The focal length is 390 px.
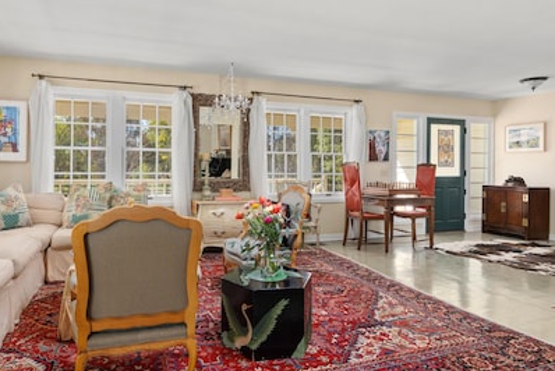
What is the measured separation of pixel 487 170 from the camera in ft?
26.7

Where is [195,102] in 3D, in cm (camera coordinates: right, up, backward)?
(-116, 117, -538)

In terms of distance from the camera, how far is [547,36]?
4252 millimetres

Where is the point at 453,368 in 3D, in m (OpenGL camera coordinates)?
(1.01, -1.06, -2.49)

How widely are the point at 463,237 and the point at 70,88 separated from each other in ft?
21.6

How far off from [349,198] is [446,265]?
5.27 feet

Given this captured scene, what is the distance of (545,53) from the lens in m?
4.85

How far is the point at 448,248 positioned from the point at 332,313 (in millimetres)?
3428

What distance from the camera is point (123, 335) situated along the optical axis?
1.86m

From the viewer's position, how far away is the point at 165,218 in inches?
74.3

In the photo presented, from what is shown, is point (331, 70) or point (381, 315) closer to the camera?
point (381, 315)

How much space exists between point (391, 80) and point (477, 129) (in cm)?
287

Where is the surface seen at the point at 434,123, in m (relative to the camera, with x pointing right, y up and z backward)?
(2.81, 1.16, -7.50)

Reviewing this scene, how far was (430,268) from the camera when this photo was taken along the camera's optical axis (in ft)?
16.1

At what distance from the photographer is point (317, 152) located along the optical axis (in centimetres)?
652

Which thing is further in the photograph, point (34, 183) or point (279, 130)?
point (279, 130)

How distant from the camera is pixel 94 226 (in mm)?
1760

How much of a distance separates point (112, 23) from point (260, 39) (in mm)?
1499

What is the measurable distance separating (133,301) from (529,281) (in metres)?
4.24

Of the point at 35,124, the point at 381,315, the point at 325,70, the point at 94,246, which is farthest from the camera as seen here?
the point at 325,70

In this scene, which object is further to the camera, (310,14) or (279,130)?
(279,130)

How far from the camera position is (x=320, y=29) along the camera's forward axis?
3902 millimetres

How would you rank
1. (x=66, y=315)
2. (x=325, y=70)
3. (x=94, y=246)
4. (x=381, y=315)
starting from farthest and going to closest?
(x=325, y=70) > (x=381, y=315) > (x=66, y=315) > (x=94, y=246)
